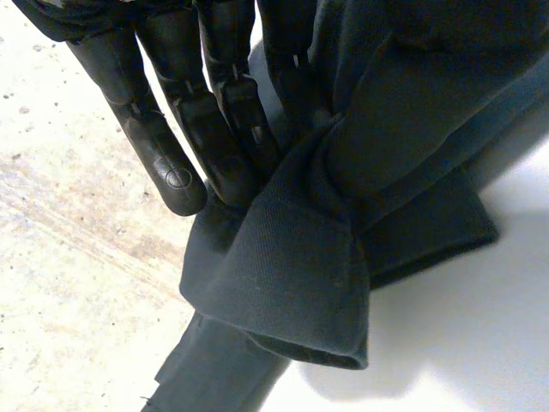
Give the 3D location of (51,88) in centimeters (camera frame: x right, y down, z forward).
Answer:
(-33.1, -17.7, 49.3)

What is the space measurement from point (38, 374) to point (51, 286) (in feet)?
0.34

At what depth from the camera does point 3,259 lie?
16.56 inches

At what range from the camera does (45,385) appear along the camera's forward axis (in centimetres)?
40.7

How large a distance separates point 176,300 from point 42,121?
0.32 meters

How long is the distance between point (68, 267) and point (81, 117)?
222mm

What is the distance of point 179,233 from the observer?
1.696 ft

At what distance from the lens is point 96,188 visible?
1.589 ft

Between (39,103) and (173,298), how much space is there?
1.123 feet

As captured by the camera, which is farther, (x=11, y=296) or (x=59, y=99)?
(x=59, y=99)

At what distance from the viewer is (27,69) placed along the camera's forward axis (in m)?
0.49

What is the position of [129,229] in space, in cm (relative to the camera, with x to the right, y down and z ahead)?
(-21.2, 3.0, 48.9)

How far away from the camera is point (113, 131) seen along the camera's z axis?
514 millimetres

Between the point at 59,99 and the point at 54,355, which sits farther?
the point at 59,99

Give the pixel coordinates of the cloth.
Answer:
(292, 266)

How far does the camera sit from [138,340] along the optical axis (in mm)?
459

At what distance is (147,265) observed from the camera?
48.8cm
